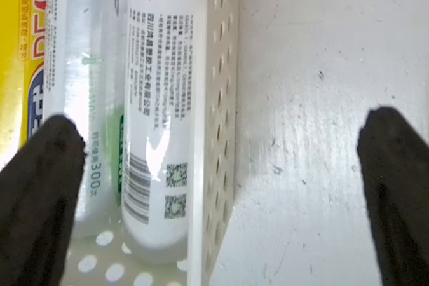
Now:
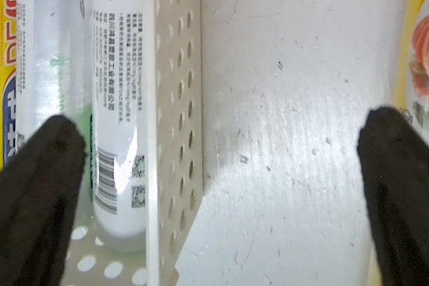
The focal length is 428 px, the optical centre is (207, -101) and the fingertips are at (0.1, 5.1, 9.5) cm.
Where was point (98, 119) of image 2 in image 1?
[131, 123]
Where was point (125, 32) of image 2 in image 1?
[165, 34]
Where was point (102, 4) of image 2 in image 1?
[139, 3]
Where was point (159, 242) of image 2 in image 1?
[201, 257]
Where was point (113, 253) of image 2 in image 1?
[142, 263]
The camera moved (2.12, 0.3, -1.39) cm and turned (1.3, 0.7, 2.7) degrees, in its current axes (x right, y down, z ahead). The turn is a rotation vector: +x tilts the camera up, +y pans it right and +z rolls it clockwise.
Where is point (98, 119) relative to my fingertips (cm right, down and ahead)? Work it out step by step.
Same point in image 1: (131, 123)
Lens distortion: small
With the camera's turn undone = (131, 123) rotated by (-1.3, -0.7, -2.7) degrees = (136, 140)
Parallax in x = 136 - 98 = 38 px
Pixels from centre = 136 - 207 = -71 px
Depth = (focal length * move right - pixels from centre * move ahead) / parallax = (428 * 2.12 - (-71) * (-1.39)) / 38 = (907.36 - 98.69) / 38 = 808.67 / 38 = 21.3 cm
Right of the camera ~ -5.4 cm
Down from the camera ~ 10.2 cm
Offset = (right, down, depth) - fingertips = (-5.4, 10.2, 21.3) - (0.1, 5.1, 9.5) = (-5.5, 5.1, 11.8) cm
If I closed now, would that point be between the fingertips? no
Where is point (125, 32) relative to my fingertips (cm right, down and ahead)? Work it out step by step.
Same point in image 1: (165, 34)
Lens distortion: small
With the camera's turn undone = (165, 34) rotated by (-1.3, -0.7, -2.7) degrees = (166, 47)
Parallax in x = 166 - 125 = 41 px
Pixels from centre = 166 - 207 = -41 px
Depth = (focal length * move right - pixels from centre * move ahead) / parallax = (428 * 2.12 - (-41) * (-1.39)) / 41 = (907.36 - 56.99) / 41 = 850.37 / 41 = 20.7 cm
Right of the camera ~ -4.0 cm
Down from the camera ~ 6.0 cm
Offset = (right, down, depth) - fingertips = (-4.0, 6.0, 20.7) - (0.1, 5.1, 9.5) = (-4.1, 0.9, 11.2) cm
If I closed now, would that point be between the fingertips? no
